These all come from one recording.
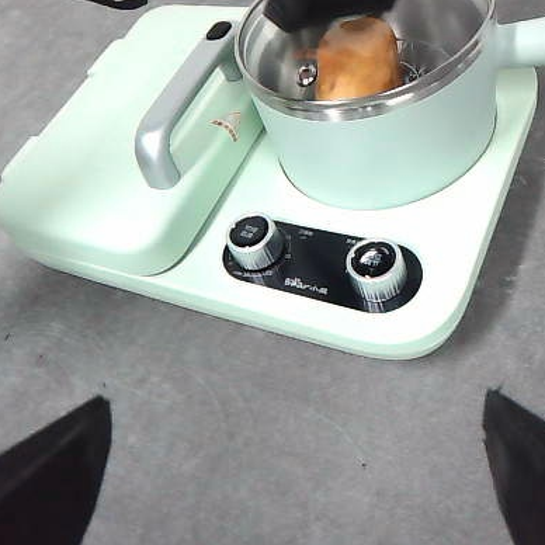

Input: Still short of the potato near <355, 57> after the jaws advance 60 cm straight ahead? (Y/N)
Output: N.
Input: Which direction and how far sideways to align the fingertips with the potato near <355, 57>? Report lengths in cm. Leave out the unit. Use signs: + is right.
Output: +3.5
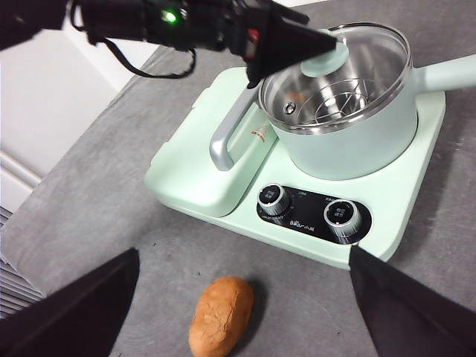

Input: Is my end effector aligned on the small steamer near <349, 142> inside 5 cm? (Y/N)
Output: N.
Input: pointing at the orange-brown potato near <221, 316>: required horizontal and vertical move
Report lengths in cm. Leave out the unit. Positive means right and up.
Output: -2.5, -19.4
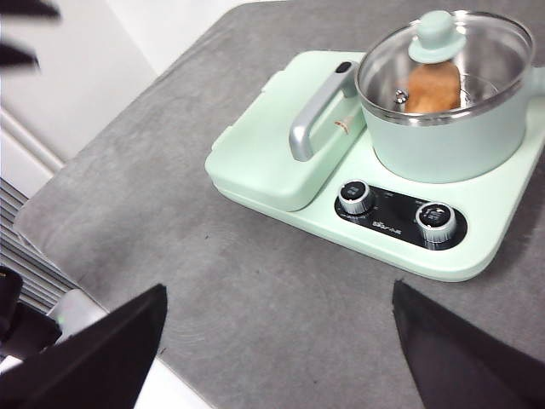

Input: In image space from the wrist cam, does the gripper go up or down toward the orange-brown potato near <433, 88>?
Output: up
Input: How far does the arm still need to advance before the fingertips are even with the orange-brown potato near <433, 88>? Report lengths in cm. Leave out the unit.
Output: 26.9
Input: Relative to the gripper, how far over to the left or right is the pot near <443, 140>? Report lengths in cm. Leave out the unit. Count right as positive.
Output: +14.6
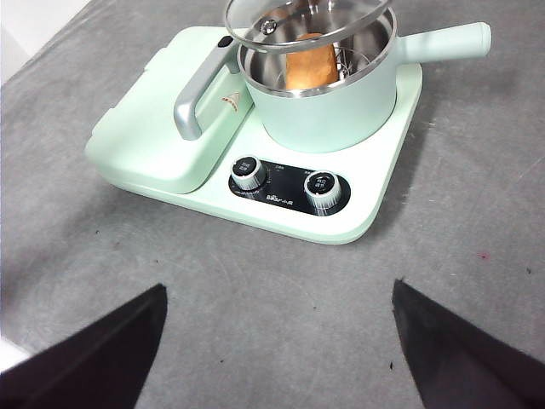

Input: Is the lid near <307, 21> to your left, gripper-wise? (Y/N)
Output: N.
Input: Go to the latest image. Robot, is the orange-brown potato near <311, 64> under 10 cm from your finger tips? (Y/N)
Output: N.
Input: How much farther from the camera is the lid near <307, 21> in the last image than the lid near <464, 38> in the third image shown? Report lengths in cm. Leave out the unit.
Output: 6.7
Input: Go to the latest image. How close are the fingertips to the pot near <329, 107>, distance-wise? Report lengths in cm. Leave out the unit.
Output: 26.1
